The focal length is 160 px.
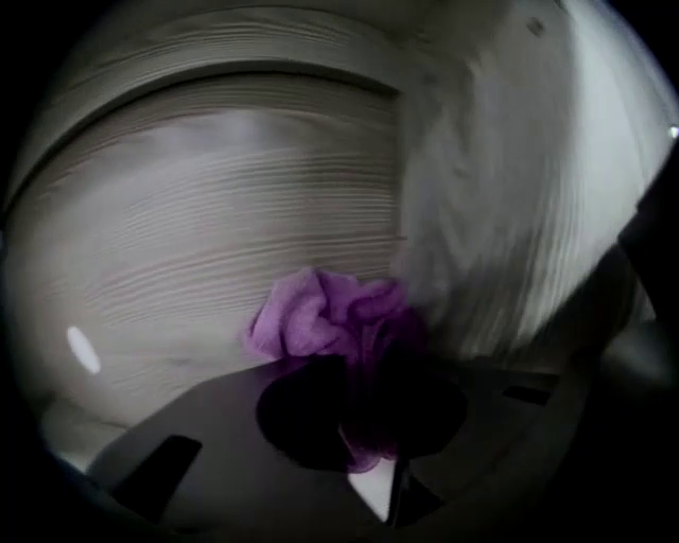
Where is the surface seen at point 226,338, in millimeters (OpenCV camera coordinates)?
(-68, 40, 77)

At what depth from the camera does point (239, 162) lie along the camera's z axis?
0.195ft

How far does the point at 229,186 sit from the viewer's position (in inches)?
2.40

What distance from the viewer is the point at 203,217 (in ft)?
0.195

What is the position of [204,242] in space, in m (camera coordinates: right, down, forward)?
(-0.067, -0.013, 0.062)

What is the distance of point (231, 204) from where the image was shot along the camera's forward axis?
64 mm

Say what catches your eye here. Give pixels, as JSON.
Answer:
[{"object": "purple cloth", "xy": [325, 317]}]

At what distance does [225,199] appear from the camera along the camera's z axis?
0.203 ft

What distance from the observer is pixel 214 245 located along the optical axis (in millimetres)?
65

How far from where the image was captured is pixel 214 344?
75 millimetres

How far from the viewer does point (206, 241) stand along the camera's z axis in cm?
6.3

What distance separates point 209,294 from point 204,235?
3.0 cm

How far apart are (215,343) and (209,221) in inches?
2.71
